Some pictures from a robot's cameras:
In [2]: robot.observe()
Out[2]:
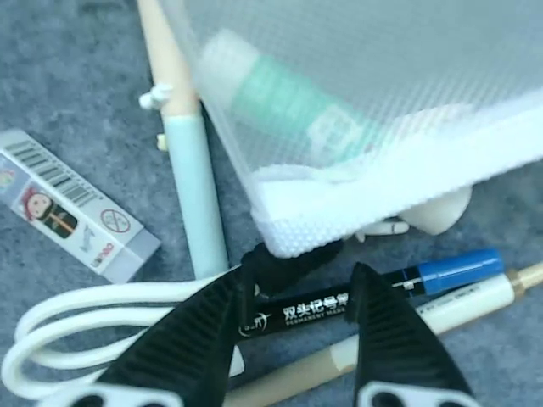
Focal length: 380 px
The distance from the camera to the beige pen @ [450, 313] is 12.5cm.
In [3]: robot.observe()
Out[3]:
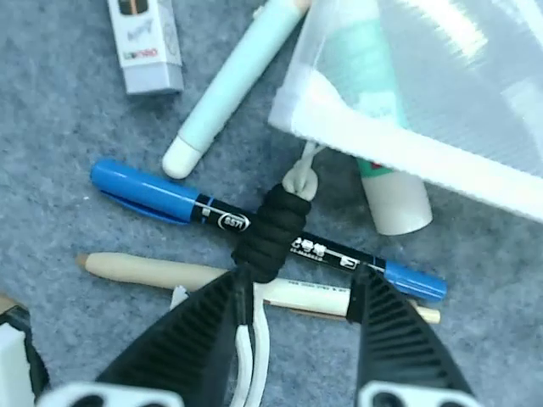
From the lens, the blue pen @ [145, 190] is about 14.0cm away.
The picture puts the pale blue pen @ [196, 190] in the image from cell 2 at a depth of 12.0cm.
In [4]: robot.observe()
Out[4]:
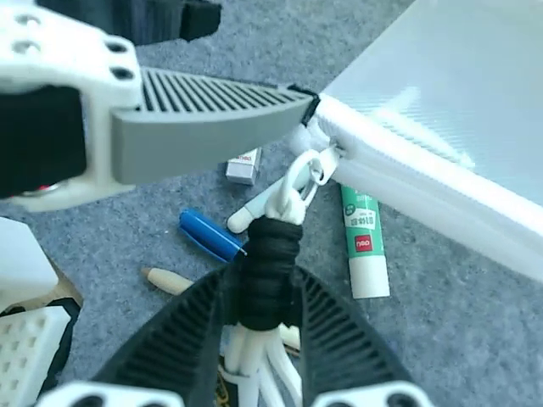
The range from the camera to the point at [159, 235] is 22.4cm.
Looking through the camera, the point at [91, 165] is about 9.4cm away.
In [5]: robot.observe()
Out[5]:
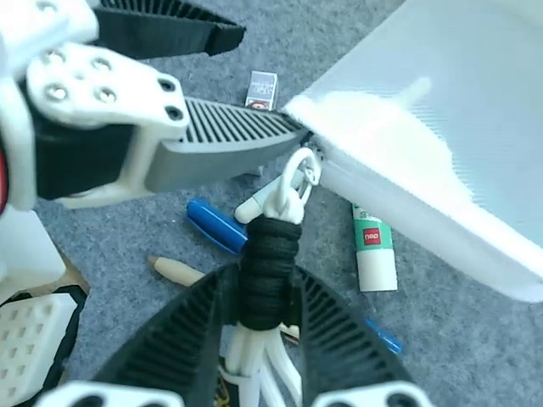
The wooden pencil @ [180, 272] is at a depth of 20.9cm.
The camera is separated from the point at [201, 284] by 11.3cm.
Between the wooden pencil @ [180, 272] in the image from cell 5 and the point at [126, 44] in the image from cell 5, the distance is 11.9cm.
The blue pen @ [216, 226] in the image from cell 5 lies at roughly 21.3cm from the camera.
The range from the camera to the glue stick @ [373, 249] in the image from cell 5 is 20.0cm.
